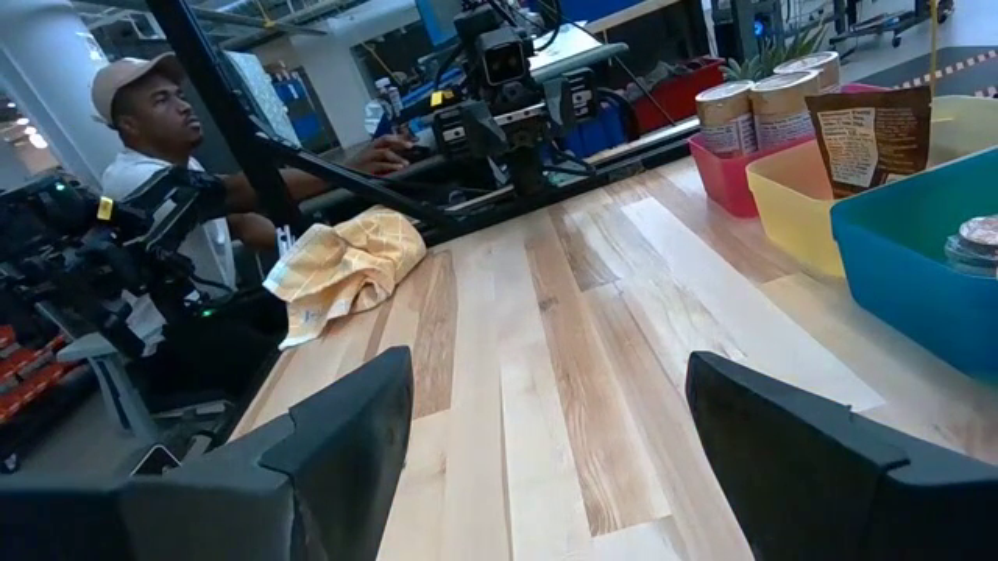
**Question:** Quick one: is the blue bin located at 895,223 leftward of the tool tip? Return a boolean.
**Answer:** false

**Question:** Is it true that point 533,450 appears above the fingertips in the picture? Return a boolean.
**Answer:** false

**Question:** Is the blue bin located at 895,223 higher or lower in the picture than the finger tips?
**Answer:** higher

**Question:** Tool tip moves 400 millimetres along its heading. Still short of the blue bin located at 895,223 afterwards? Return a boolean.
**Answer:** false

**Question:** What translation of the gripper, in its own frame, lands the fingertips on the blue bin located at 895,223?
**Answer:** right by 261 millimetres, down by 26 millimetres, forward by 247 millimetres

